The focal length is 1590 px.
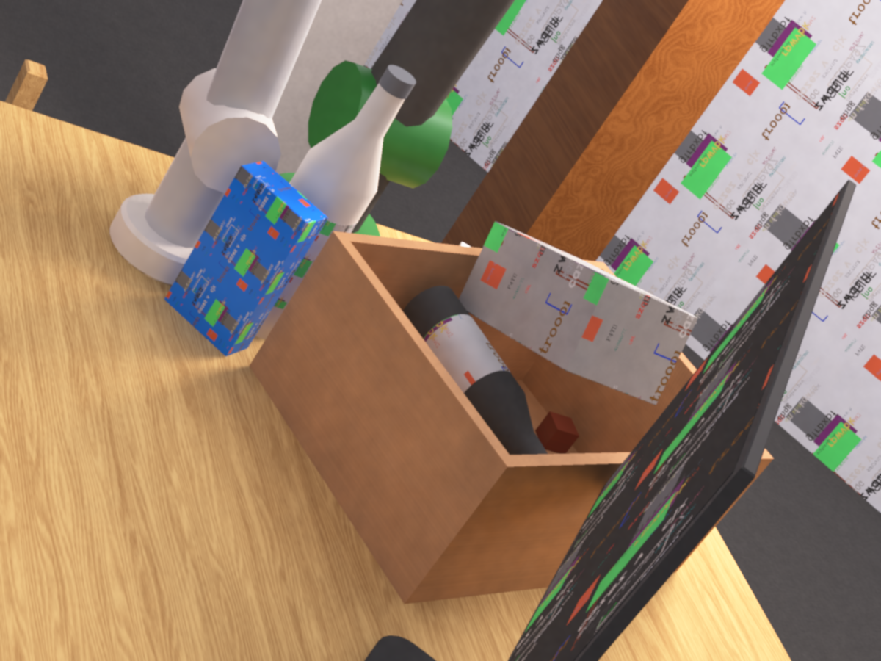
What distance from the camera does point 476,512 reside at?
1.327m

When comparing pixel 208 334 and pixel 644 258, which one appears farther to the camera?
pixel 644 258

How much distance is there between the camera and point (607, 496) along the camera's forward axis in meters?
1.304

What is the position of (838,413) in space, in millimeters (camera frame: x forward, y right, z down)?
(4202, 1052, 218)

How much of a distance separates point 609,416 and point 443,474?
0.409m

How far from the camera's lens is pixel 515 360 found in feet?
5.799

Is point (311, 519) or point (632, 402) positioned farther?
point (632, 402)

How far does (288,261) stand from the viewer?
1.479m

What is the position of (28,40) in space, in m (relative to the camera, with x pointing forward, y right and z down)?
(3.701, -0.958, -0.676)

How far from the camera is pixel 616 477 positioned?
1357 millimetres

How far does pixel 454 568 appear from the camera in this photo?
1380 millimetres

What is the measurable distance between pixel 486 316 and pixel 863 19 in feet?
9.022

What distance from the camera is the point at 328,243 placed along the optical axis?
1463mm

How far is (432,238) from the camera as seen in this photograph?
403.6 centimetres

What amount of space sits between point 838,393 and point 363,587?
3041 millimetres

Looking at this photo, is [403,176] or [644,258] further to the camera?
[644,258]

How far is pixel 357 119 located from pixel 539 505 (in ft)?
1.324
